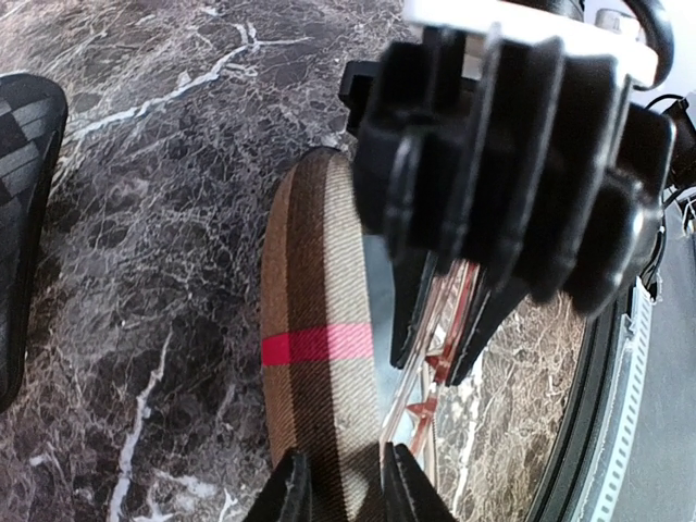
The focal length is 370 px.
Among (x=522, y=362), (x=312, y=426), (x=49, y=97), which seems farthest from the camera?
(x=522, y=362)

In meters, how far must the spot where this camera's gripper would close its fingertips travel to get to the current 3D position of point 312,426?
0.014

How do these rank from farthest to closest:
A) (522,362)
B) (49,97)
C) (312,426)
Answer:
(522,362) → (49,97) → (312,426)

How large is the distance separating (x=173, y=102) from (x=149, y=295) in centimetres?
10.9

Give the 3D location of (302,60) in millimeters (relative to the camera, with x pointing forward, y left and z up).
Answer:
(228, 24, 137)

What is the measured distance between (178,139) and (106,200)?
0.050m

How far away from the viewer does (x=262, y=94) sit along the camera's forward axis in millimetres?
206

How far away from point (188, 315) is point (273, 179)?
8.3 cm

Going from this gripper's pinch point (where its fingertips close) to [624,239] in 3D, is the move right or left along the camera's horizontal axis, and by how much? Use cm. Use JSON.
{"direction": "right", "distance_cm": 2.2}

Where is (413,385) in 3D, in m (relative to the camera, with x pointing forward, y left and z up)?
(0.142, -0.030, -0.049)

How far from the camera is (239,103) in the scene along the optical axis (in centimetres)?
19.8

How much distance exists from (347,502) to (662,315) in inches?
18.44

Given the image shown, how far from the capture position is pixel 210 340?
6.10 inches

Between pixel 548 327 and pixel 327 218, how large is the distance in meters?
0.210

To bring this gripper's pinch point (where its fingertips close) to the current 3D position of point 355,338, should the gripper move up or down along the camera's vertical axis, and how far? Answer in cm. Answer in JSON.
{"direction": "up", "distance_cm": 3.3}

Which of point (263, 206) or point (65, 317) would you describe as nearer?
point (65, 317)

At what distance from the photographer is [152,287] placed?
15.2cm

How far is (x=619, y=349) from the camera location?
271mm

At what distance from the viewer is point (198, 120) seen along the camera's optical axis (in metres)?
0.185

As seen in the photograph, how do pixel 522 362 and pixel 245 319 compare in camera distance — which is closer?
pixel 245 319

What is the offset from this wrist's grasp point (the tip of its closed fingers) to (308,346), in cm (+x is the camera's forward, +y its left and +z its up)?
(1.0, 1.1, 3.1)

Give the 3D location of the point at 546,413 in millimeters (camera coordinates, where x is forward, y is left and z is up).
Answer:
(216, -143, -104)

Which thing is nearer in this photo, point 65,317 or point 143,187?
point 65,317

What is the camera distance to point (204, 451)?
13.9cm

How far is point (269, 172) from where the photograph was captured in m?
0.191

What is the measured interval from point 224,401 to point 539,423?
0.663 feet

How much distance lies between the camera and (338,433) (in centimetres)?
9.0
